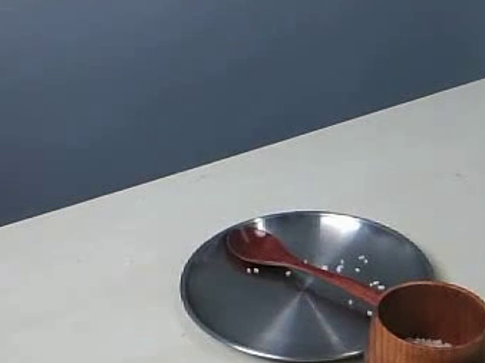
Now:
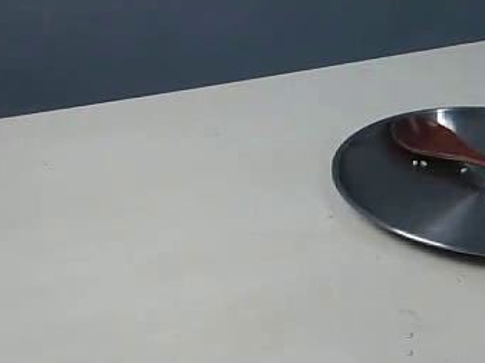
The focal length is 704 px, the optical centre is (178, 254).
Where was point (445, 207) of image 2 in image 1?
[275, 312]
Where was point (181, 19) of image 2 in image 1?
[36, 134]
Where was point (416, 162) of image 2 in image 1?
[250, 270]
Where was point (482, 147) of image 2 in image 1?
[300, 251]
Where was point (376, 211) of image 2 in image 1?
[219, 326]
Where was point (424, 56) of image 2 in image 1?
[252, 157]
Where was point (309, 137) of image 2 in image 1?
[160, 252]
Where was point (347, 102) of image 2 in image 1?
[191, 212]
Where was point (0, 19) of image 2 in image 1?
out of view
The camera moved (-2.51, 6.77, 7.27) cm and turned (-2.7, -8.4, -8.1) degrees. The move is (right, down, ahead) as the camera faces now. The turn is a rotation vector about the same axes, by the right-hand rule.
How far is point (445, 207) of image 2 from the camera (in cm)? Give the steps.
In image 1: (275, 312)
Lens distortion: small
Corrected for the turn = (275, 312) rotated by (2.7, 8.4, 8.1) degrees = (375, 301)
Parallax in y = 301 - 207 = 94 px
Pixels from centre = 301 - 254 = 47 px
Depth = (focal length * move down - pixels from centre * move ahead) / parallax = (704 * 6.77 - 47 * 7.27) / 94 = (4766.08 - 341.69) / 94 = 4424.39 / 94 = 47.1 cm
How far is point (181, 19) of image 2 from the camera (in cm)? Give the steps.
In image 1: (36, 134)
Lens distortion: small
Corrected for the turn = (36, 134) rotated by (2.7, 8.4, 8.1) degrees = (160, 90)
Parallax in y = 90 - 19 = 71 px
Pixels from centre = 90 - 254 = -164 px
Depth = (focal length * move down - pixels from centre * move ahead) / parallax = (704 * 6.77 - (-164) * 7.27) / 71 = (4766.08 - (-1192.28)) / 71 = 5958.36 / 71 = 83.9 cm
